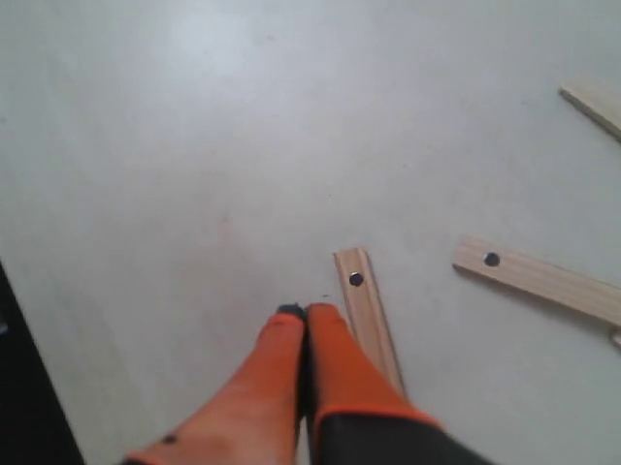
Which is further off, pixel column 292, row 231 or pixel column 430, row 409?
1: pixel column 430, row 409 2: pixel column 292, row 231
2

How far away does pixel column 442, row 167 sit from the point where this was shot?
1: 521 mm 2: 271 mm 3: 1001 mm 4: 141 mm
2

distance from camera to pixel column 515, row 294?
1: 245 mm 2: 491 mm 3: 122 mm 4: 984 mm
1

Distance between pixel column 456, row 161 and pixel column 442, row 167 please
8 mm

